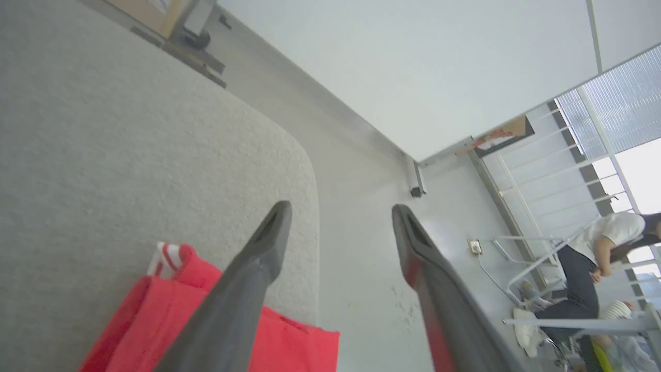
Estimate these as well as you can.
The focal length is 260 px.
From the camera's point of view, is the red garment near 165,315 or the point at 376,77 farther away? Probably the point at 376,77.
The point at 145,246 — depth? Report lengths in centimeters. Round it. It's 18cm away.
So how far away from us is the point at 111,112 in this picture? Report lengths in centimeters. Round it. 20cm from the camera.
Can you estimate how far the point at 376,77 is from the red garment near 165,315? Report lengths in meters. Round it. Straight line: 0.99m.
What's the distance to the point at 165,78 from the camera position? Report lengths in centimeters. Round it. 26cm.
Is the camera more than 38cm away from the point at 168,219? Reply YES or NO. NO
